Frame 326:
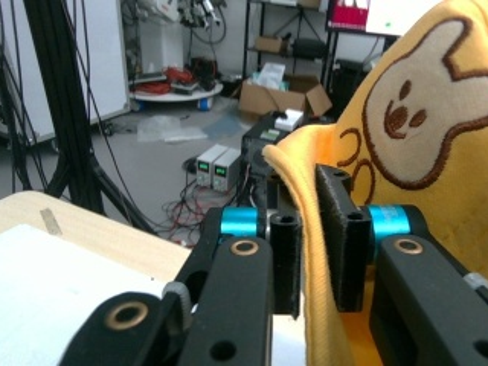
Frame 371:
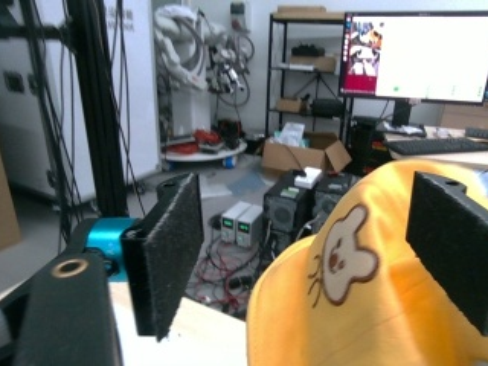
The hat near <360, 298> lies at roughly 0.13m from the camera.
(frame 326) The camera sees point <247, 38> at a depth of 2.78m.
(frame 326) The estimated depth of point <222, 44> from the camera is 3.08m.
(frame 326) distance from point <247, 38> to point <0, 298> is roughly 2.80m
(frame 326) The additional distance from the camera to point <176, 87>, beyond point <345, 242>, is 2.55m.
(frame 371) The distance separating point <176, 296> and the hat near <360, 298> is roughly 0.09m.
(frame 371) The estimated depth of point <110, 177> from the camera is 1.25m.
